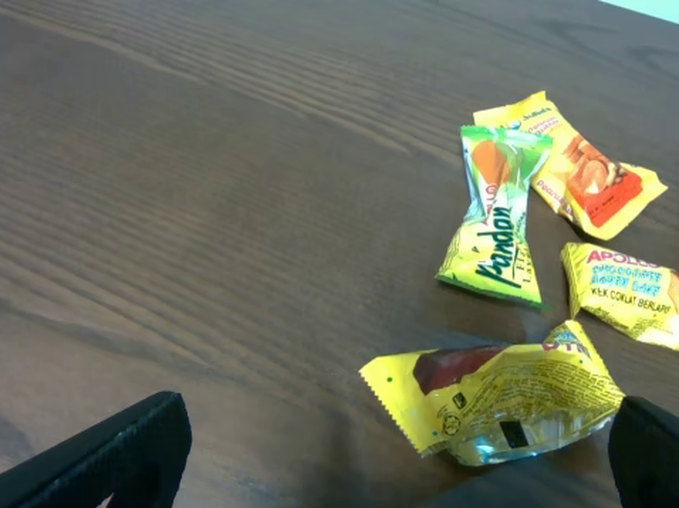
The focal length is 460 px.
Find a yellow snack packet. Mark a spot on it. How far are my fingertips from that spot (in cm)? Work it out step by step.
Where the fingertips would meet: at (392, 418), depth ≈ 9.5 cm
Yellow snack packet: at (496, 403), depth ≈ 18.1 cm
Ahead = object depth - fingertip depth = 18.1 - 9.5 = 8.6 cm
Right of the fingertips ≈ 4.0 cm
Down from the fingertips ≈ 2.5 cm
Straight-line distance = √(ahead² + right² + down²) = √(8.6² + 4.0² + 2.5²) = 9.8 cm
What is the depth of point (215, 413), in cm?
19.7
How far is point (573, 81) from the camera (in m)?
0.398
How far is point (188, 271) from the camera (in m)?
0.236
